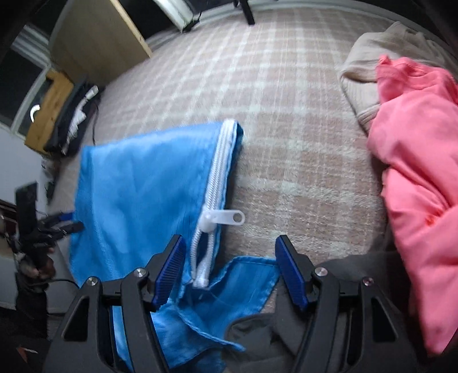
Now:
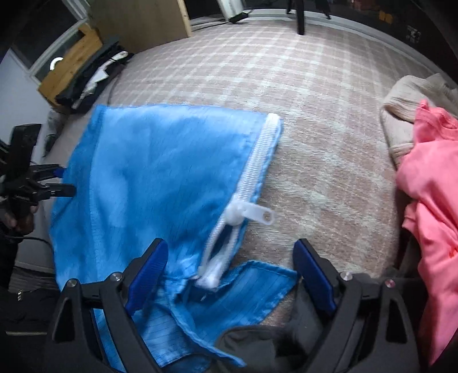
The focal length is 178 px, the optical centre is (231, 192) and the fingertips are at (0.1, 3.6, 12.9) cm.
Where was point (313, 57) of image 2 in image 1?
[266, 45]
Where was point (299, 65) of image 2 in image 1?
[253, 58]
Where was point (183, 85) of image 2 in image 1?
[153, 109]
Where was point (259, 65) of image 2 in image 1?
[216, 71]
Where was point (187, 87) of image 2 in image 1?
[157, 111]
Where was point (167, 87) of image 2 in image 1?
[140, 115]
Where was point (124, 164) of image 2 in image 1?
[117, 198]
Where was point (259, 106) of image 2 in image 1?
[221, 112]
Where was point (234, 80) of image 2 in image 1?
[195, 93]
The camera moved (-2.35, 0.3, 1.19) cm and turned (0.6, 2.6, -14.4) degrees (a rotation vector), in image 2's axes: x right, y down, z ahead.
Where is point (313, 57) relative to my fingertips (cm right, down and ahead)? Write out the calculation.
In image 1: (266, 45)
Lens distortion: too large to triangulate
Estimated depth ≈ 16.1 cm
Right of the camera ≈ 10.7 cm
Down from the camera ≈ -17.5 cm
Offset = (right, down, depth) − fingertips = (10.7, -17.5, 16.1) − (0.1, 3.6, 12.9) = (10.6, -21.1, 3.2) cm
If I closed now, would that point be between the fingertips? no
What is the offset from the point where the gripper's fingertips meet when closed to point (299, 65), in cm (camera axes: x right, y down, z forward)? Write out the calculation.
In image 1: (253, 58)
Lens distortion: too large to triangulate
Estimated depth ≈ 16.0 cm
Right of the camera ≈ 8.1 cm
Down from the camera ≈ -15.1 cm
Offset = (right, down, depth) − fingertips = (8.1, -15.1, 16.0) − (0.1, 3.6, 12.9) = (8.0, -18.7, 3.1) cm
If I closed now, would that point be between the fingertips? no
